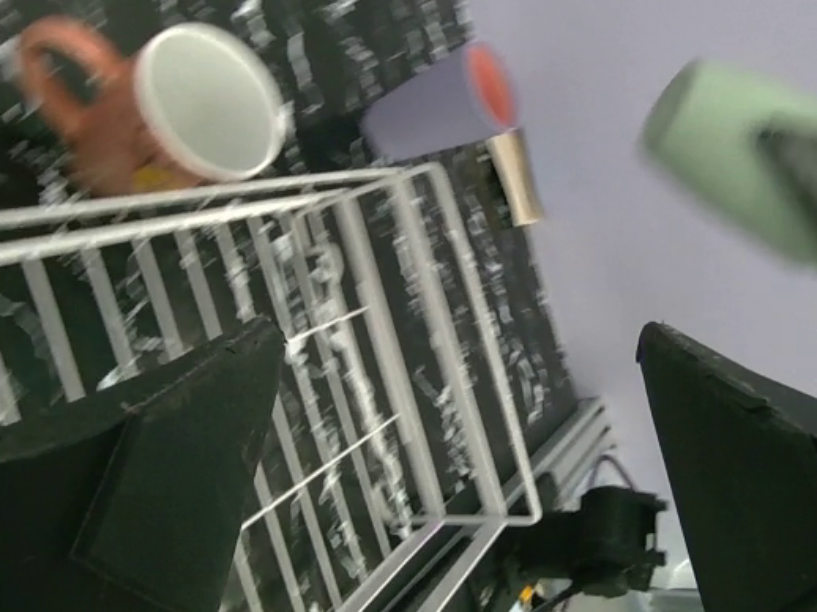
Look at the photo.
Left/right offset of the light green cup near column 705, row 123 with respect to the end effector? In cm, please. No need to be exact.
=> 11 centimetres to the right
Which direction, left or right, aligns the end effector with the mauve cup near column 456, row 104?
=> Left
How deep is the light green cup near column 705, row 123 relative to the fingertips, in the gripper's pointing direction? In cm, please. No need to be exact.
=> 15 centimetres
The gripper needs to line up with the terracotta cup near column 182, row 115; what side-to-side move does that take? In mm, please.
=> 151 millimetres to the left
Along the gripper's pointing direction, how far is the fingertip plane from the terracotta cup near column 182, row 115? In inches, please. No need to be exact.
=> 7 inches
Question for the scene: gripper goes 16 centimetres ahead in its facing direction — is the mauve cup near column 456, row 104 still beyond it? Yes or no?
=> Yes
